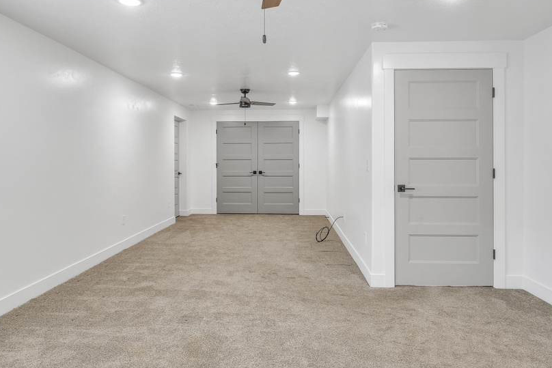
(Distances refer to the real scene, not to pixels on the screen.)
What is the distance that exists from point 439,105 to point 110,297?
3.61 metres

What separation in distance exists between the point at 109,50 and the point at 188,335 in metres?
2.93

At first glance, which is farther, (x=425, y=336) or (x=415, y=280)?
(x=415, y=280)

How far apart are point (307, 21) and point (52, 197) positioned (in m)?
2.88

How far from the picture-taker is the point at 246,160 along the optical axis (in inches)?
327

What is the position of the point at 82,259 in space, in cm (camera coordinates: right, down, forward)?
(-216, 83, 401)

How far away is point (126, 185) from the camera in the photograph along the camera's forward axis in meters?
5.01

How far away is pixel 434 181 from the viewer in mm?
3634

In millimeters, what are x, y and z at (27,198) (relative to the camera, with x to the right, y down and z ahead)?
(-2177, 125, 3120)

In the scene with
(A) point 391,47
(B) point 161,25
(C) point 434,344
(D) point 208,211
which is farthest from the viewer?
(D) point 208,211

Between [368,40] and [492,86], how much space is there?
1.30m

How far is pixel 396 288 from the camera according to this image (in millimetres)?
3599

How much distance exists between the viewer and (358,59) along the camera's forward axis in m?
4.15

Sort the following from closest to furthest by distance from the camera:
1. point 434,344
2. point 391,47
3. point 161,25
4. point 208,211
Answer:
point 434,344, point 161,25, point 391,47, point 208,211

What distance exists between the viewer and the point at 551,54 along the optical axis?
3.19 metres

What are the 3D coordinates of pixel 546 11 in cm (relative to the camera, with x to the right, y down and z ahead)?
(208, -133, 281)

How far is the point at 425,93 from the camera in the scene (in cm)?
358

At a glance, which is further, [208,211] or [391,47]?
[208,211]

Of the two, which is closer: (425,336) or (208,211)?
(425,336)

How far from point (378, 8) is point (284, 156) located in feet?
18.5

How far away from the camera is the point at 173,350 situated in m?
2.39

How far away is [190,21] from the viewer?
2899 millimetres

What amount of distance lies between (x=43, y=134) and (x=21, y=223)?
83 cm
